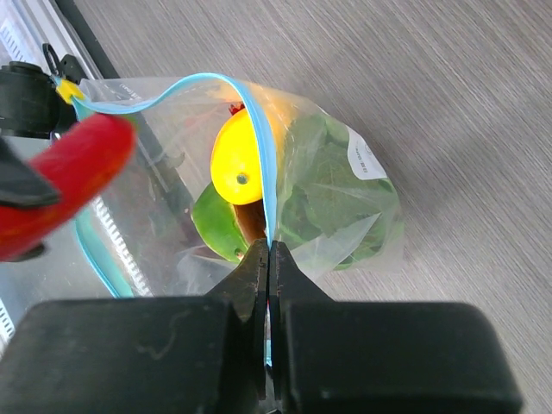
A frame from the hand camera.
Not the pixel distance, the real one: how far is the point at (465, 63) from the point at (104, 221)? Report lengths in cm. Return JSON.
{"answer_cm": 34.1}
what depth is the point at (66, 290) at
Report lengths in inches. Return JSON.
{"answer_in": 22.8}
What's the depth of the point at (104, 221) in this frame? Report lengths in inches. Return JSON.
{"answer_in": 7.8}
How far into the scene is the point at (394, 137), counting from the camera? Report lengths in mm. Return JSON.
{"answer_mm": 352}
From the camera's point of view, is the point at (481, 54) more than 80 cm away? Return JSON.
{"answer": false}
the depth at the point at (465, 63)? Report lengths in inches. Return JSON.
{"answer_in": 12.6}
